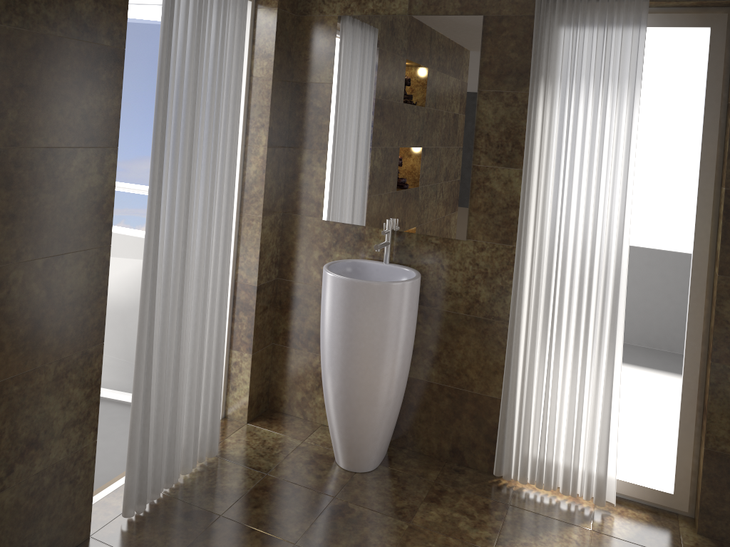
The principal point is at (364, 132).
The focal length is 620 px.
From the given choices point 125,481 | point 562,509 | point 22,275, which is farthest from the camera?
point 562,509

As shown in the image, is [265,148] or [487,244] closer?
[487,244]

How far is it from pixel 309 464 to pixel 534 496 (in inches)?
39.9

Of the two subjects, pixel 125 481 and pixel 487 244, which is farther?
pixel 487 244

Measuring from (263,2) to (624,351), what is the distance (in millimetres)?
3849

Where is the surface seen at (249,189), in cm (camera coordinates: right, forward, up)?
(-60, 319, -30)

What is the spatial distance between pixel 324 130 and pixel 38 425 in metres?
1.79

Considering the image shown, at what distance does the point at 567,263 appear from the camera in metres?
2.75

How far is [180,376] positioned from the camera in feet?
8.42

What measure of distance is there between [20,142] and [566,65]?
215cm

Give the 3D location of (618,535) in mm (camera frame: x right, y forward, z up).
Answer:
(1021, 2483, -1630)

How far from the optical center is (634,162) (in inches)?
104

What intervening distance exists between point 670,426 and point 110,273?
329 centimetres

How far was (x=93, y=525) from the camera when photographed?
2.31 metres

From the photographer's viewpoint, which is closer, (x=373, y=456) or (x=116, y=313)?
(x=373, y=456)

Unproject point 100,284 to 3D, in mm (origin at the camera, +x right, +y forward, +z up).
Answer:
(-947, 2209, -548)

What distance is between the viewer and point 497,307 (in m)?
2.88

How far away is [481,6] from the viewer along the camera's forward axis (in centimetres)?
294

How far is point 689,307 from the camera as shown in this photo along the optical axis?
2.65 meters

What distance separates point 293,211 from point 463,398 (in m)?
1.26

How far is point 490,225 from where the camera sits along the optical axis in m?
2.90

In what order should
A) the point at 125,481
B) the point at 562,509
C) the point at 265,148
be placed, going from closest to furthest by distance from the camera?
the point at 125,481 < the point at 562,509 < the point at 265,148

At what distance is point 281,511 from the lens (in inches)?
97.5
